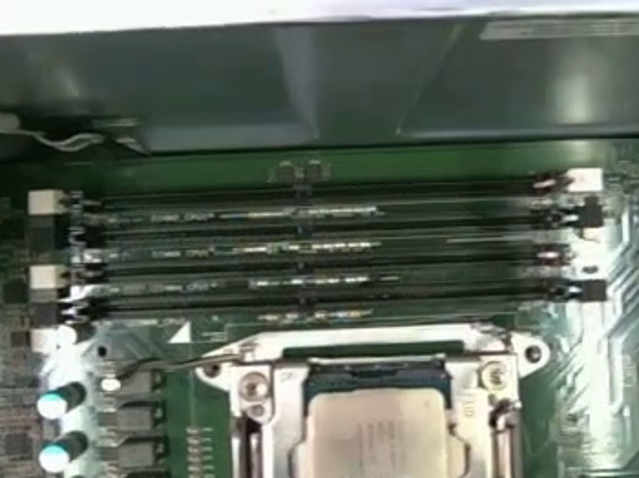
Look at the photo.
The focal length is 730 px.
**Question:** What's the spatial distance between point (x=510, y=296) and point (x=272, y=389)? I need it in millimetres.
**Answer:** 74 mm

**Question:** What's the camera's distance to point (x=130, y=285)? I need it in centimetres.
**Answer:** 21.2 cm

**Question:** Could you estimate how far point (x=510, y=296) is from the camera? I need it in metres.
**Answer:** 0.211 m

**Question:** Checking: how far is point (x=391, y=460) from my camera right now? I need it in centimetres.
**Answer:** 20.4 cm

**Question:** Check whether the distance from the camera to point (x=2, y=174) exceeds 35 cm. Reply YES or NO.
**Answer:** NO

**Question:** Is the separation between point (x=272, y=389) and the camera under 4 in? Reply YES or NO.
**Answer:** NO

